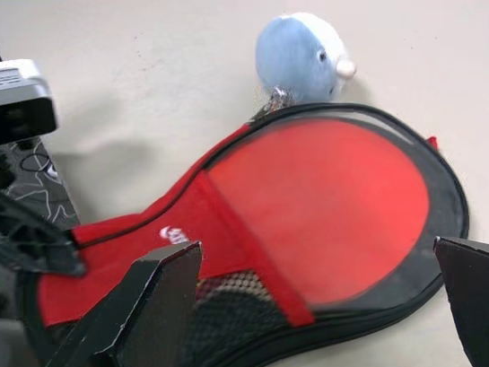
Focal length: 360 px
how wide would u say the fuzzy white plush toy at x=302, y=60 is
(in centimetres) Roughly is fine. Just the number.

7

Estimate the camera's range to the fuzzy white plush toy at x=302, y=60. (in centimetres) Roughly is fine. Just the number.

27

